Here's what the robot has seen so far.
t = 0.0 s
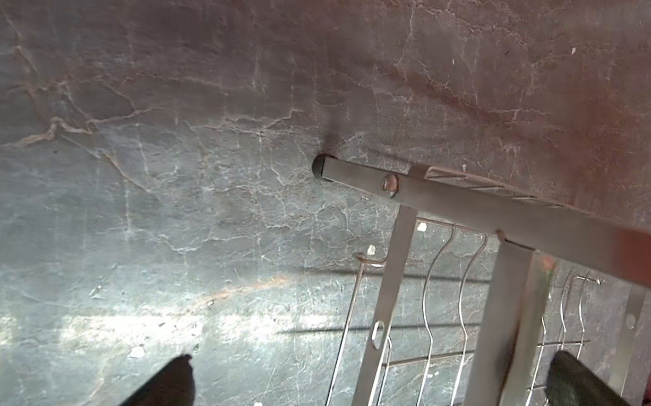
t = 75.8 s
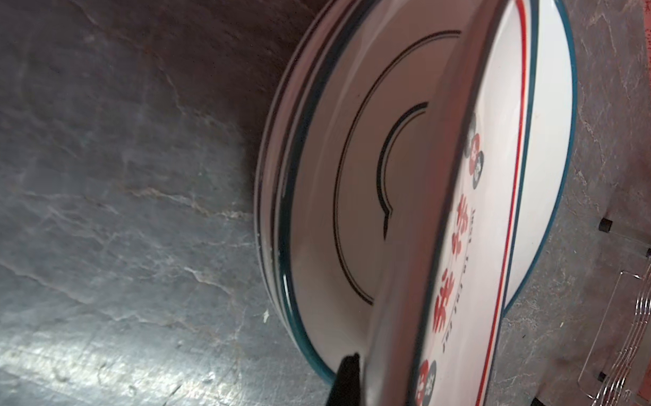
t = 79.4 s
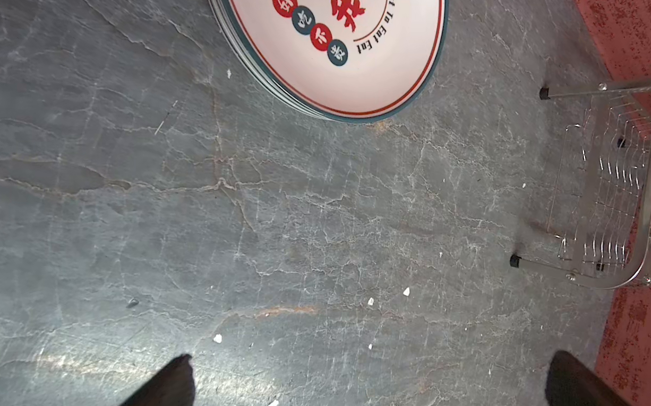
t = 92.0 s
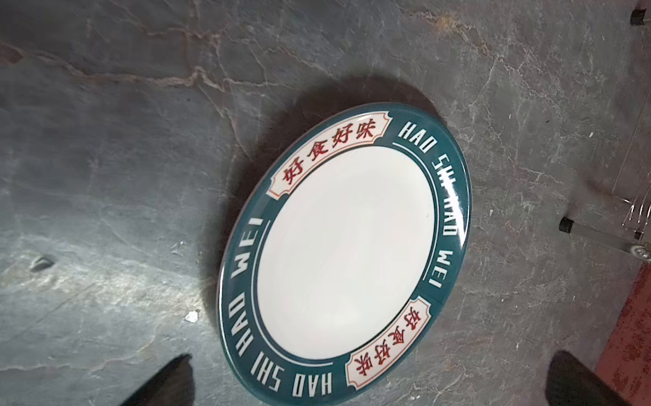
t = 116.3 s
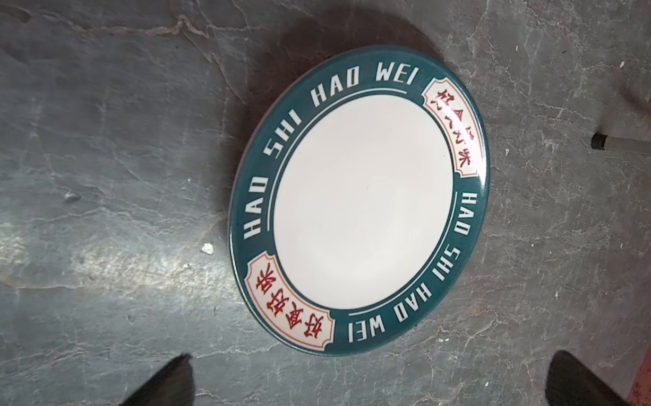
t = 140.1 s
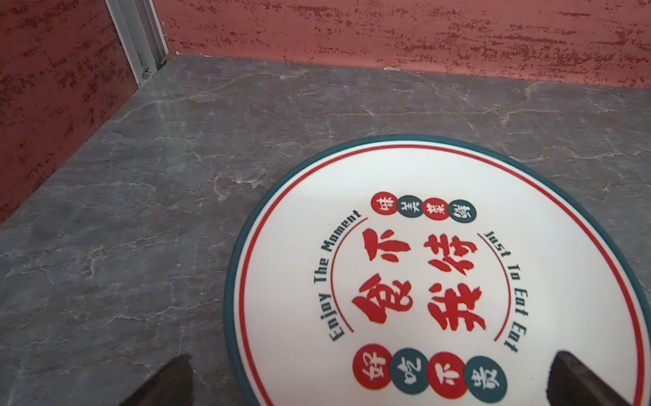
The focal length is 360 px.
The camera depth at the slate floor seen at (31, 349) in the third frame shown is 24 centimeters.
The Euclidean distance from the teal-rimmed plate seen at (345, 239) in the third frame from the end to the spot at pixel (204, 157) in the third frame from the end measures 9 centimeters.
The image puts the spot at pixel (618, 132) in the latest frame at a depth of 32 centimeters.
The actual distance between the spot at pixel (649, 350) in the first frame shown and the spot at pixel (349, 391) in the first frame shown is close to 61 centimeters.
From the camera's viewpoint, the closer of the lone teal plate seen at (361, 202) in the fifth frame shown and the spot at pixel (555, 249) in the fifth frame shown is the lone teal plate seen at (361, 202) in the fifth frame shown.
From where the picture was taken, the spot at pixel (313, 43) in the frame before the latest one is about 20 centimeters away.
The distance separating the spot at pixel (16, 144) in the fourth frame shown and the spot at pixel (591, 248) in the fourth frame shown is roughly 58 centimeters.
